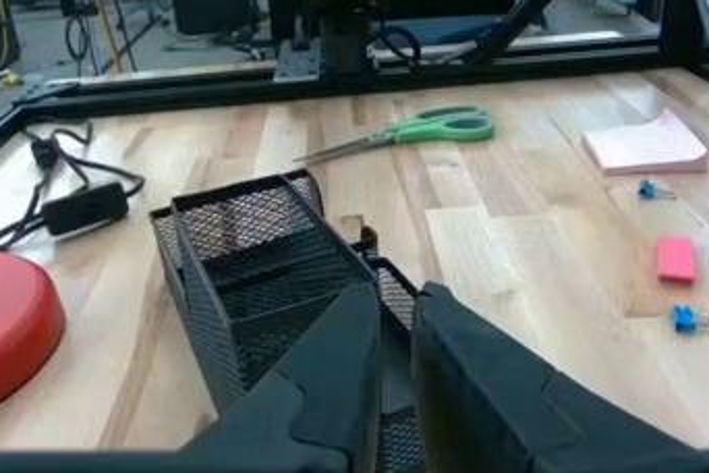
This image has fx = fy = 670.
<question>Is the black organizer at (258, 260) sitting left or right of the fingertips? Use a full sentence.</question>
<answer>In the photo, the black organizer at (258, 260) is found to the left of the gripper.</answer>
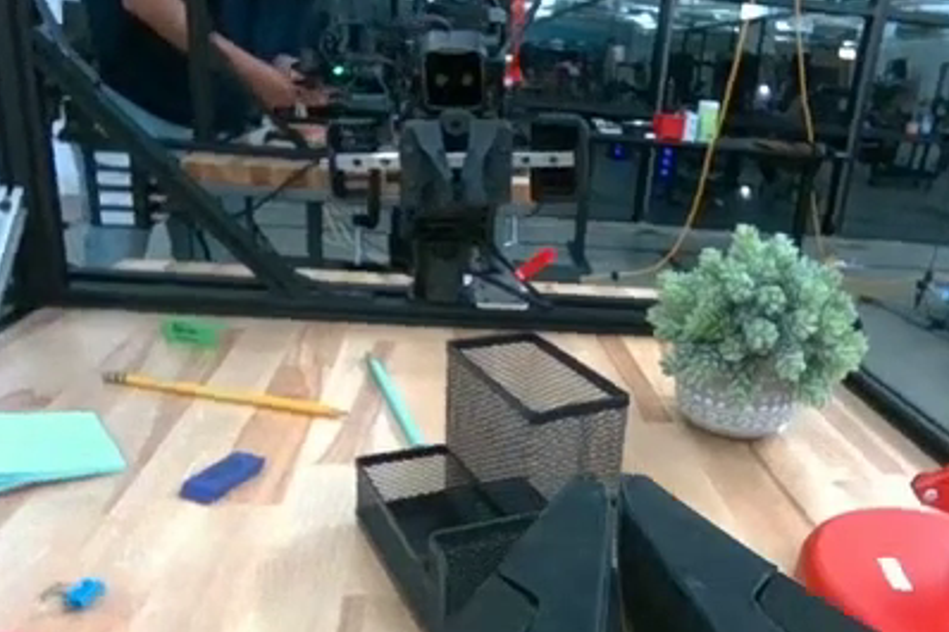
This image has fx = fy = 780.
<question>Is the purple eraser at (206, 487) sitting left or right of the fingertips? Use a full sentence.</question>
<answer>In the photo, the purple eraser at (206, 487) is found to the left of the gripper.</answer>
